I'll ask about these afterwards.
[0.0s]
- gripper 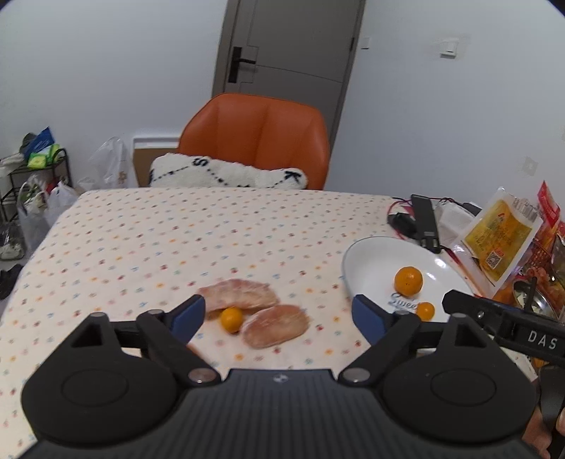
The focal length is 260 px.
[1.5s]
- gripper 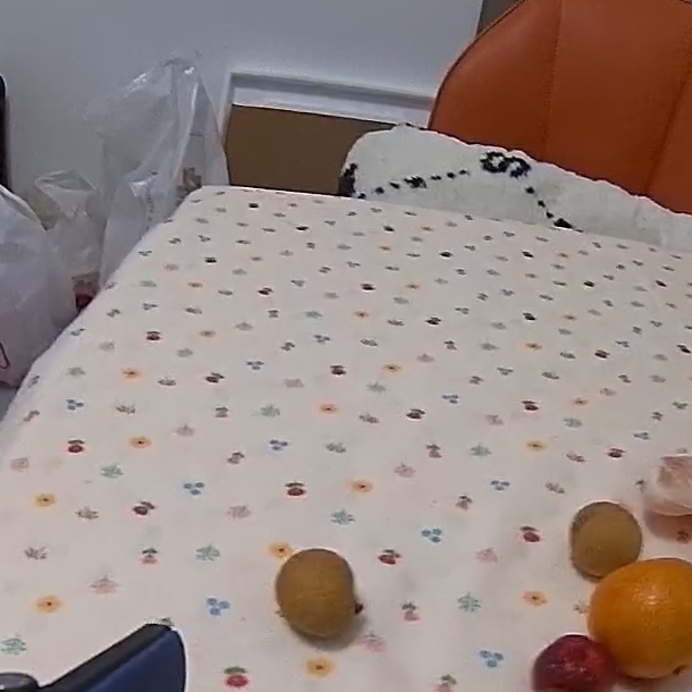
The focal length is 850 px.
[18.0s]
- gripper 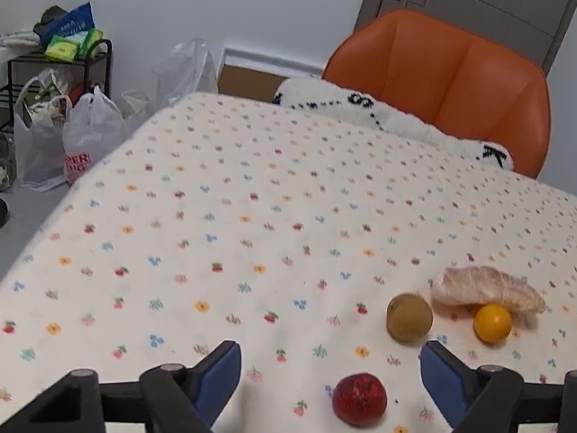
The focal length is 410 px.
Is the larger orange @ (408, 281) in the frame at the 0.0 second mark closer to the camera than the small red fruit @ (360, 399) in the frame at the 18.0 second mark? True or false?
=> False
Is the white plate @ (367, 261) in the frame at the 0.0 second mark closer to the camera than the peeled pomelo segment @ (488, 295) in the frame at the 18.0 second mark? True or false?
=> False
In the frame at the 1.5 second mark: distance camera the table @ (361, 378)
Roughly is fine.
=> 38 cm
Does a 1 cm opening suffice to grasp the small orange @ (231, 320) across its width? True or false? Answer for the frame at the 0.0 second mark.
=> False
